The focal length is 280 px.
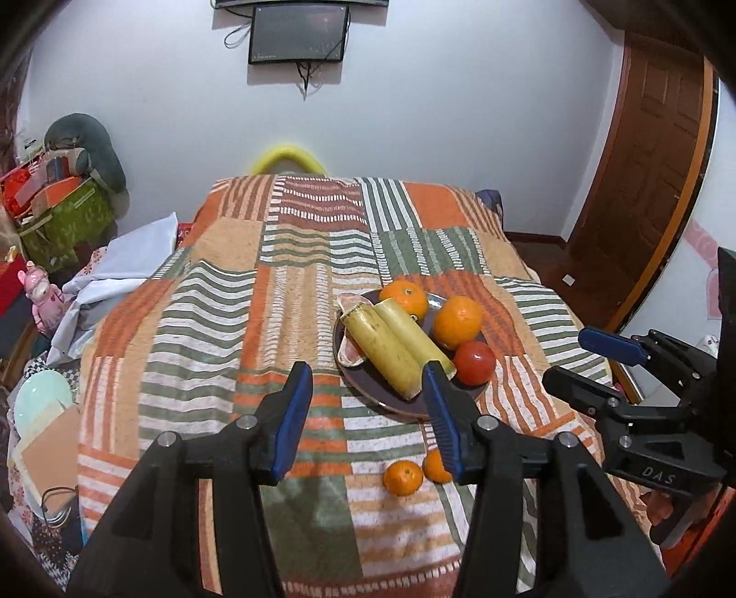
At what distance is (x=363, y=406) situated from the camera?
271 millimetres

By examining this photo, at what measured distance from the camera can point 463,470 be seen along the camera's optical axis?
0.195ft

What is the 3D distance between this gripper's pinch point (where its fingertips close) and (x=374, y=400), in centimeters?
14.1

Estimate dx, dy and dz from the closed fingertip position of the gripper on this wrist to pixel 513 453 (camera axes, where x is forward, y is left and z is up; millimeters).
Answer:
(-71, -38, -7)

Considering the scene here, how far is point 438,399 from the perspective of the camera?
8.8cm

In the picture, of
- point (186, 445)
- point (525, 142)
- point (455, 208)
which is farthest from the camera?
point (525, 142)

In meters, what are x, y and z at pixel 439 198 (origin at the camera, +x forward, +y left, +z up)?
(0.608, -0.160, 0.226)

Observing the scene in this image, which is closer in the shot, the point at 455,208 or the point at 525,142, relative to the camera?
the point at 455,208

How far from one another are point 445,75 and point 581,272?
165.2 cm

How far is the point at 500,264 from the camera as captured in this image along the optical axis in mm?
516

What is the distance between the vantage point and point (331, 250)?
0.470 meters

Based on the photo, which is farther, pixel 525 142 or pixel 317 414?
pixel 525 142

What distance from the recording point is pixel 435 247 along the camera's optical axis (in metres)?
0.508

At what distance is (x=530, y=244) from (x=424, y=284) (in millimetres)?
1857

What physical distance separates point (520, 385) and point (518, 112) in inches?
62.36

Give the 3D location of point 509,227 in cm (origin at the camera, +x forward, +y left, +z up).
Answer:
(176.6, -97.8, 48.4)

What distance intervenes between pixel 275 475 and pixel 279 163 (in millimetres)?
1337

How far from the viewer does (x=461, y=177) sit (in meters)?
1.437

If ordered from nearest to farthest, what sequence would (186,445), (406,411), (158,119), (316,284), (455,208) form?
(186,445)
(406,411)
(316,284)
(455,208)
(158,119)

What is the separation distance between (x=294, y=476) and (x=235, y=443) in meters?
0.180

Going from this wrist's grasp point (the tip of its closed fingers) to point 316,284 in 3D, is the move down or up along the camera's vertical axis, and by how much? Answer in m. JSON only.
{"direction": "up", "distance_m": 0.052}

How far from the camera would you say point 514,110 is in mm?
1173

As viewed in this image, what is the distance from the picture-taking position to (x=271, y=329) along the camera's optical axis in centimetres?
31.4

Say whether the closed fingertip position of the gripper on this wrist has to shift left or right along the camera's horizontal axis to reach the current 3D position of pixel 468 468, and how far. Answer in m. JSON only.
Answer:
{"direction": "right", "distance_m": 0.026}

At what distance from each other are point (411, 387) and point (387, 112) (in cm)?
128.2

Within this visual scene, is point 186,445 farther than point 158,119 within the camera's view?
No

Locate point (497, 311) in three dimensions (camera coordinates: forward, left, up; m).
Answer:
(0.400, -0.196, -0.023)
